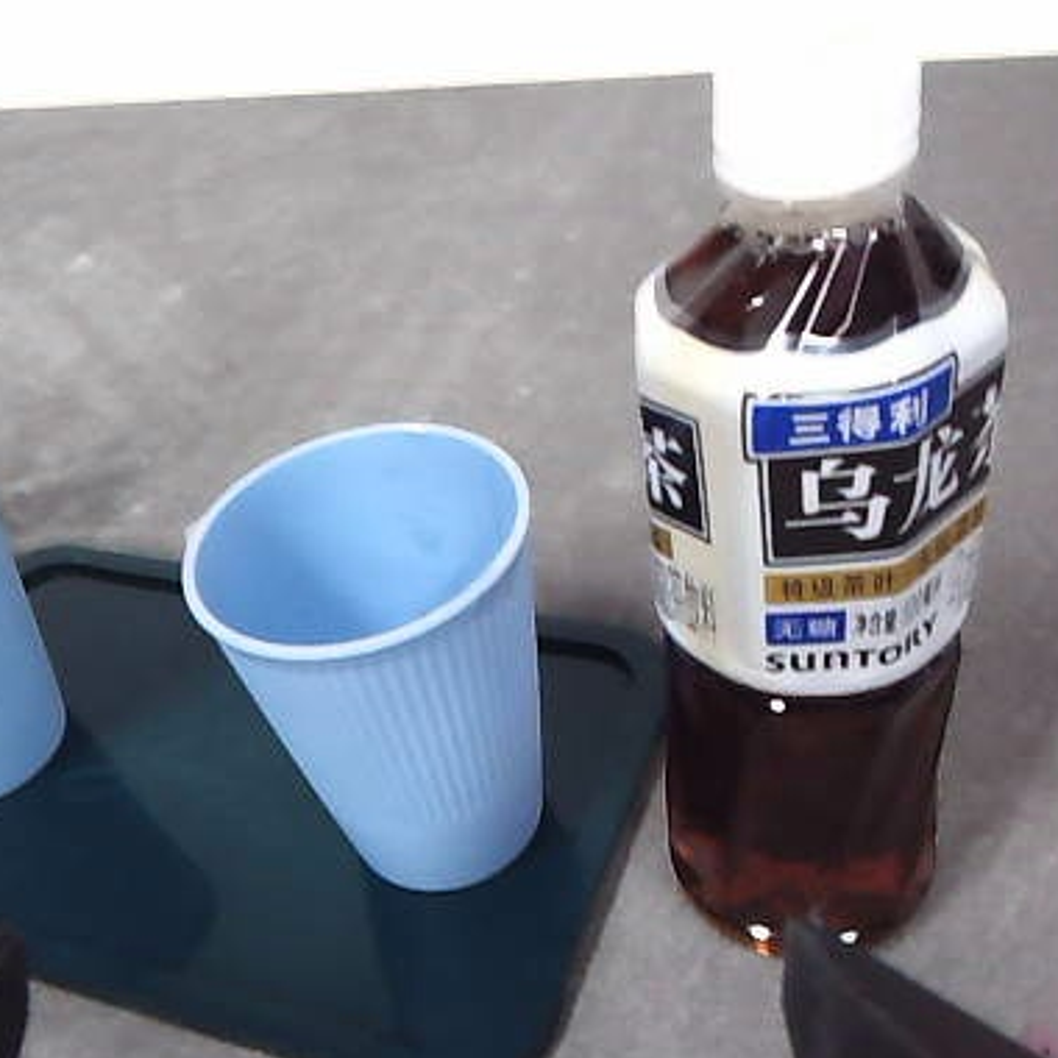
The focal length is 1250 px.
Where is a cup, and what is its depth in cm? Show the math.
Location: (360, 583)
Edge pixels: (350, 432), (374, 868)
Size in pixels = sqrt((374 - 350)^2 + (868 - 432)^2) = 437 px
Physical size: about 11.6 cm
Depth = focal length * physical size / size in pixels = 1250 * 11.6 / 437 = 33.2 cm
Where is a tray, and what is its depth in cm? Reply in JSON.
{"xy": [174, 875], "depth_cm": 36.5}
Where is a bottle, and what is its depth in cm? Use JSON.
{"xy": [822, 341], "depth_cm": 19.7}
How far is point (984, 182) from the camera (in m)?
0.535
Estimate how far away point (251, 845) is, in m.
0.367
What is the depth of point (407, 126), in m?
0.699
